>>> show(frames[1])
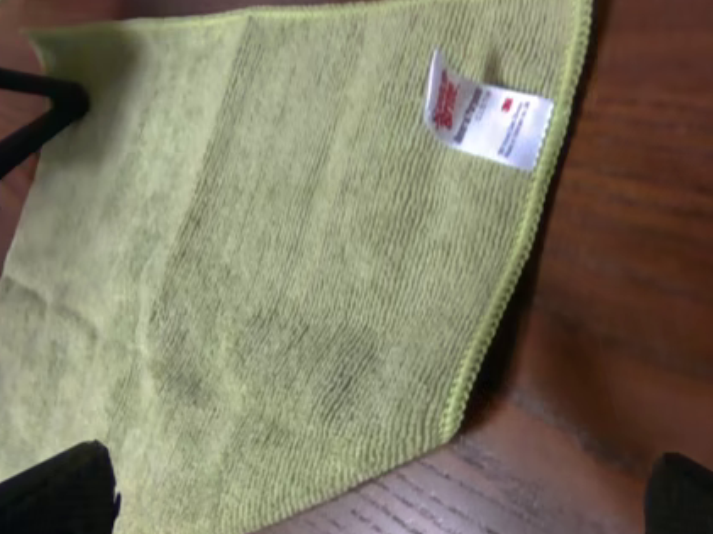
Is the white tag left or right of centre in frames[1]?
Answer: Right.
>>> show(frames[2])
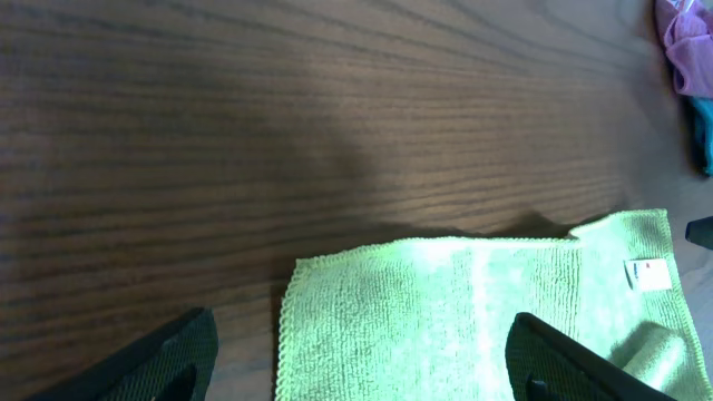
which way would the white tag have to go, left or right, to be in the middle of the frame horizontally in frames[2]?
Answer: Left.
